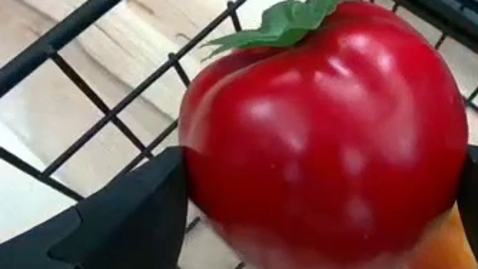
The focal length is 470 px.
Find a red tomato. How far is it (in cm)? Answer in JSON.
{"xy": [325, 119], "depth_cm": 8.7}
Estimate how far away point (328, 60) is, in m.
0.092
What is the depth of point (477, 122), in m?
0.228
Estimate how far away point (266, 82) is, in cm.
9.2
